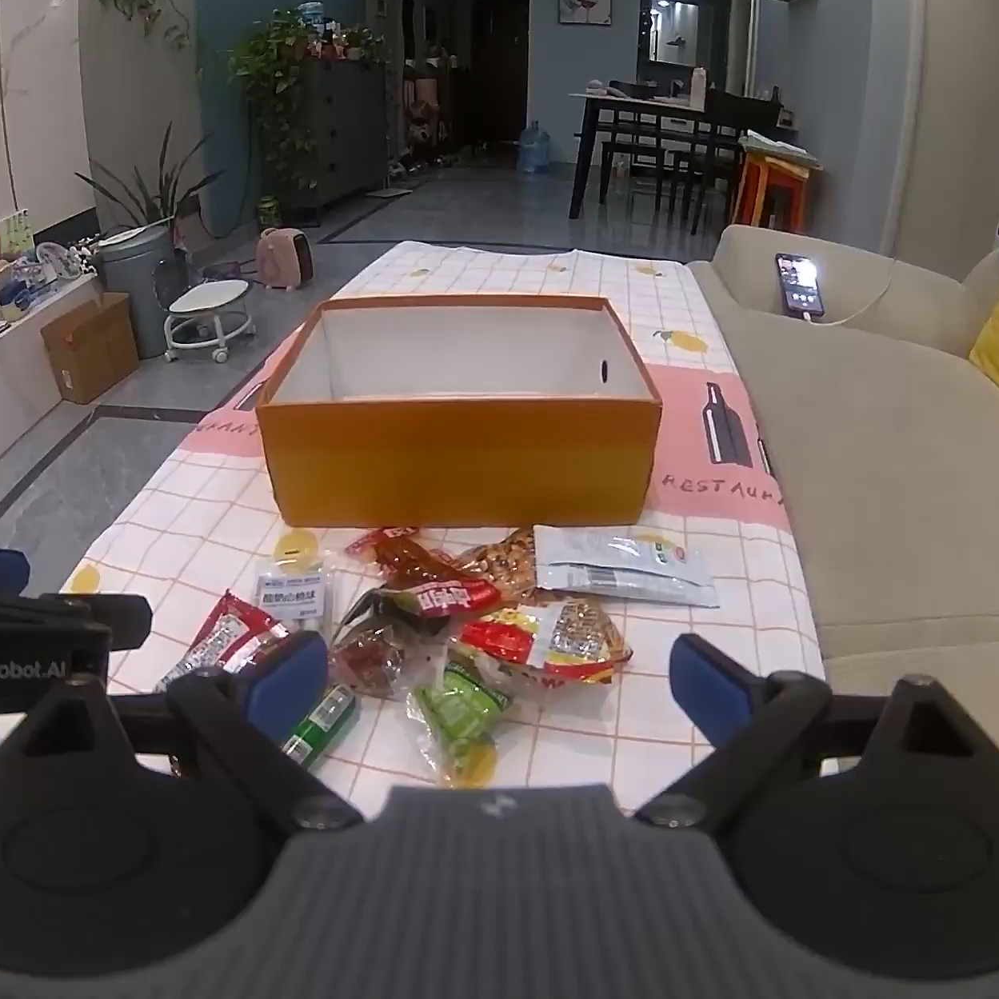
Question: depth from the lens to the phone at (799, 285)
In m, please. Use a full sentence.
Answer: The camera sees the phone at (799, 285) at a depth of 0.917 m.

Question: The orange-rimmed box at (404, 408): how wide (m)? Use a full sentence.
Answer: For the orange-rimmed box at (404, 408), the width is 0.285 m.

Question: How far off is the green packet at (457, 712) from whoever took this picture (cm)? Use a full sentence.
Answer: From the viewpoint of this photo, the green packet at (457, 712) is 29.7 cm away.

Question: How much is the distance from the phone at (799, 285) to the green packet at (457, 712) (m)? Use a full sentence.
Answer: Measured in 3D, the distance from the phone at (799, 285) to the green packet at (457, 712) is 0.958 m.

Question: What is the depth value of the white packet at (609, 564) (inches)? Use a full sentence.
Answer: The camera sees the white packet at (609, 564) at a depth of 16.3 in.

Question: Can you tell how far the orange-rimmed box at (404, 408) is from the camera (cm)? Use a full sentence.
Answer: The estimated depth of the orange-rimmed box at (404, 408) from the camera is 40.1 cm.

